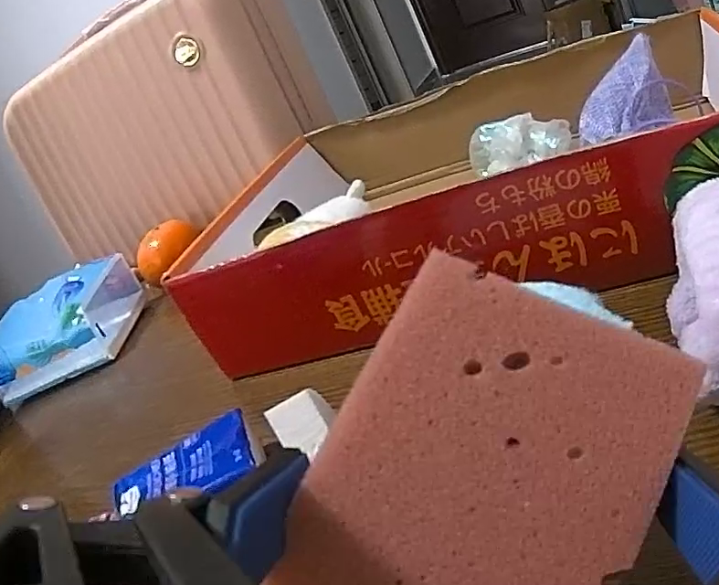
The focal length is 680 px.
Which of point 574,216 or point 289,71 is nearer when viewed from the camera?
point 574,216

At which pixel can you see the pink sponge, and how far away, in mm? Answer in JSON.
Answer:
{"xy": [492, 463], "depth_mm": 120}

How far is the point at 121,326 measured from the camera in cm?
53.3

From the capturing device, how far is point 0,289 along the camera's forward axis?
4.026 m

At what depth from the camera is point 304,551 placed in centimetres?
11.9

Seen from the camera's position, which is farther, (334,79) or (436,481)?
(334,79)

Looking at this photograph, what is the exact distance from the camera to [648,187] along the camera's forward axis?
0.257m

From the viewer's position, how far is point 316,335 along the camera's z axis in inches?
13.67

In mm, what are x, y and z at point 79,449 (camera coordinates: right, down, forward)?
(-184, 98, 407)

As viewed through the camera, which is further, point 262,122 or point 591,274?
point 262,122

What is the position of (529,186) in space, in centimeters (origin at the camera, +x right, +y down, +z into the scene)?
(6.9, -4.4, 27.1)

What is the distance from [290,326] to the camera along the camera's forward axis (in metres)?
0.348

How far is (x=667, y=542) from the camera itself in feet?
0.545

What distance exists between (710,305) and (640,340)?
0.208 feet

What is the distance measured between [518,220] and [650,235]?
0.187 ft

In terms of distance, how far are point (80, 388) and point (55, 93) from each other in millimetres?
290

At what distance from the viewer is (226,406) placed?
0.365 meters

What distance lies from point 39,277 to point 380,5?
8.675 ft
